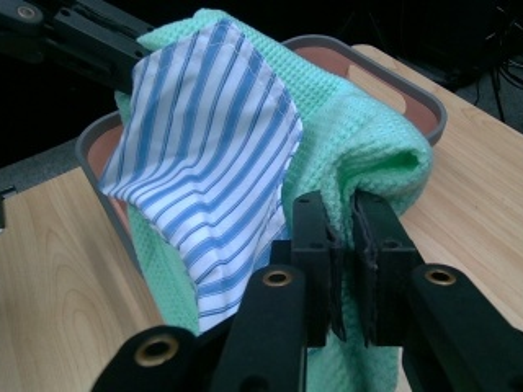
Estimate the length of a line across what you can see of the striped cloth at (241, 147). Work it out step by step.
Actual span ≈ 6.3 cm
Edges: (145, 216), (295, 110)
Apparent span = √((295 − 145)² + (216 − 110)²) = 184 px
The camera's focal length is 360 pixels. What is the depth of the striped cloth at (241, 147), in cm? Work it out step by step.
Depth = focal length × actual span ÷ apparent span = 360 × 6.3 ÷ 184 = 12.3 cm
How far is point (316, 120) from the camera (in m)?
0.123
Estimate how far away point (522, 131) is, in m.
1.384
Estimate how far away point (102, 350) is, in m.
0.270
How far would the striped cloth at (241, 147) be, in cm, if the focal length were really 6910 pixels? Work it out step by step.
Depth = focal length × actual span ÷ apparent span = 6910 × 6.3 ÷ 184 = 236.6 cm
